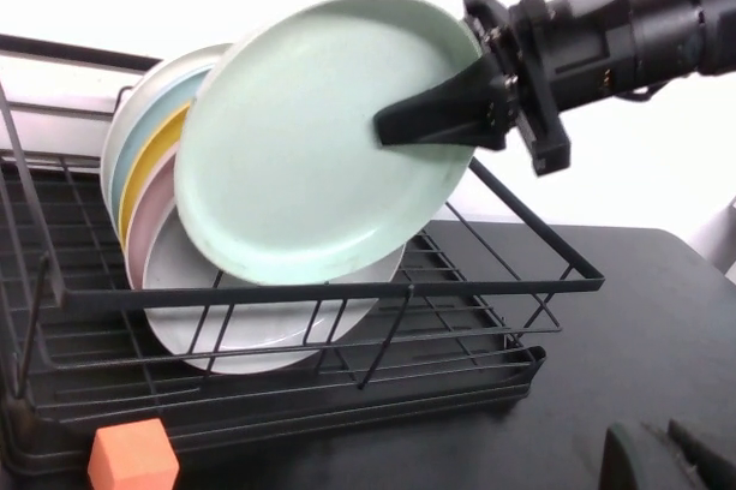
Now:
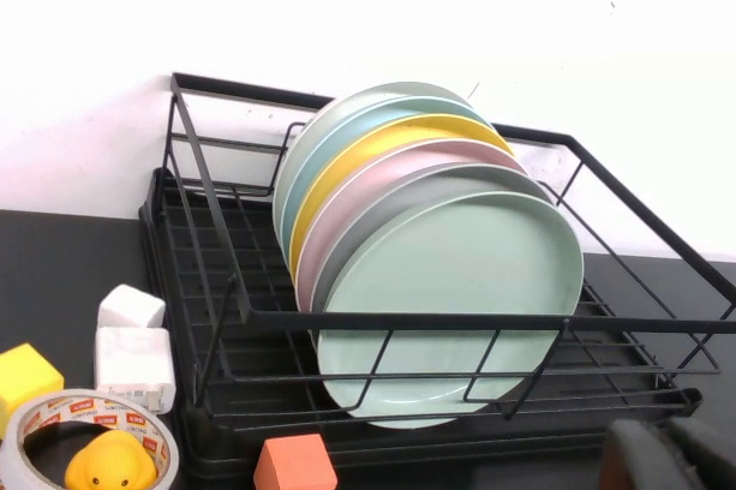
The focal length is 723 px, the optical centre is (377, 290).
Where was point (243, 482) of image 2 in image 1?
[77, 474]
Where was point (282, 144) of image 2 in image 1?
[113, 110]
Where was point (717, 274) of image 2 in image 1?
[556, 237]
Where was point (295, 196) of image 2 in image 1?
[124, 165]
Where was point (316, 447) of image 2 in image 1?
[155, 433]
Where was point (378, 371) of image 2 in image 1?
[222, 348]
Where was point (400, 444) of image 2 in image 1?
[250, 422]
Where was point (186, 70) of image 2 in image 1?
out of view
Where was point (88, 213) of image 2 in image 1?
out of view
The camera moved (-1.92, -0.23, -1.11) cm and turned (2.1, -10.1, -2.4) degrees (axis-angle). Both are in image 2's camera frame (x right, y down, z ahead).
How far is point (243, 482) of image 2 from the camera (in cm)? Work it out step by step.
In image 1: (77, 474)
Lens distortion: small
With the camera's turn undone = (77, 474) rotated by (-2.1, 10.1, 2.4) degrees = (208, 482)
Parallax in x = 208 - 243 = -35 px
Pixels from centre = 208 - 377 = -169 px
Depth = (focal length * move right - pixels from centre * move ahead) / parallax = (723 * (-1.92) - (-169) * (-1.11)) / (-35) = (-1388.16 - 187.59) / (-35) = -1575.75 / (-35) = 45.0 cm
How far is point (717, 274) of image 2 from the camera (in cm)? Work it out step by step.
In image 1: (556, 237)
Lens distortion: small
With the camera's turn undone = (556, 237) rotated by (-2.1, 10.1, 2.4) degrees = (700, 272)
Parallax in x = 700 - 717 = -17 px
Pixels from centre = 700 - 377 = 323 px
Depth = (focal length * move right - pixels from centre * move ahead) / parallax = (723 * (-1.92) - 323 * (-1.11)) / (-17) = (-1388.16 - (-358.53)) / (-17) = -1029.63 / (-17) = 60.6 cm
